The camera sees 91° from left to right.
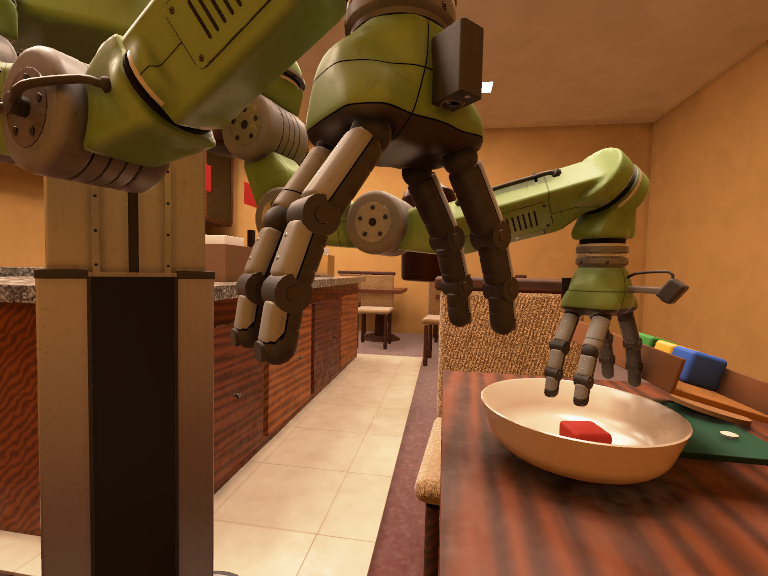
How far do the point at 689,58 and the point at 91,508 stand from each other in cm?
556.5

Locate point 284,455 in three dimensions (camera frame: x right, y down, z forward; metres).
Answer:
(-0.532, 0.896, 2.016)

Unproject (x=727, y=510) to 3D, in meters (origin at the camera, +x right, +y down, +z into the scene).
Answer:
(0.392, 0.254, 0.431)

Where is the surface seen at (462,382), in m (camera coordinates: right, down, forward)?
(0.189, 0.228, 0.908)

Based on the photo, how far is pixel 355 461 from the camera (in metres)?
1.97

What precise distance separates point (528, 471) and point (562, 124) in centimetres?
628.5

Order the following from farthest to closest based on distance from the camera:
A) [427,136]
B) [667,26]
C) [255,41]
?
[667,26] → [255,41] → [427,136]

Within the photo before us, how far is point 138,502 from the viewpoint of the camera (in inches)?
28.40

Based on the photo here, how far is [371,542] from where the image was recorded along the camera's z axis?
1.39 meters

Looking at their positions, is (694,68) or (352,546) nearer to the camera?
(352,546)

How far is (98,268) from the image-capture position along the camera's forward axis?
0.67 meters

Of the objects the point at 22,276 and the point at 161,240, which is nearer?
the point at 161,240

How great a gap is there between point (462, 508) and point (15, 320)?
5.577 ft

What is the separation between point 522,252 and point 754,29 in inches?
127.91

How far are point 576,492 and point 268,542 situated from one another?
1314mm

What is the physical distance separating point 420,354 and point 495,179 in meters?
3.07

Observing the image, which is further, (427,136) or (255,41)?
(255,41)

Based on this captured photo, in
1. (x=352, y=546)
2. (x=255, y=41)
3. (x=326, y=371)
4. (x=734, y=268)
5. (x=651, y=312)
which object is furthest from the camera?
(x=651, y=312)

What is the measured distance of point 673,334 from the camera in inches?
190.84

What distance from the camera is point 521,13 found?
10.642 feet

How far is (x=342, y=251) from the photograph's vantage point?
629.3 centimetres

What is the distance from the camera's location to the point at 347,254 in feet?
20.61

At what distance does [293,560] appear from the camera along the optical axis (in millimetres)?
1292
